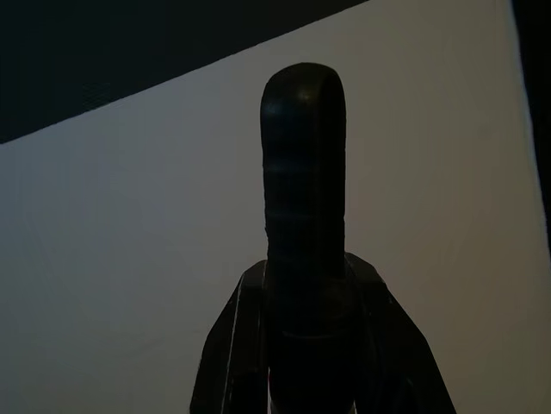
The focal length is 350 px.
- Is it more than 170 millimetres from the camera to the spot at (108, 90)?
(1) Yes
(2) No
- (1)
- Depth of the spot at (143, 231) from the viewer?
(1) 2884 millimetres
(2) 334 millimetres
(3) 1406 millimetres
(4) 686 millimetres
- (2)
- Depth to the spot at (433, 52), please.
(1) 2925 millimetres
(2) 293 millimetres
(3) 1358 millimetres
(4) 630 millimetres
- (2)
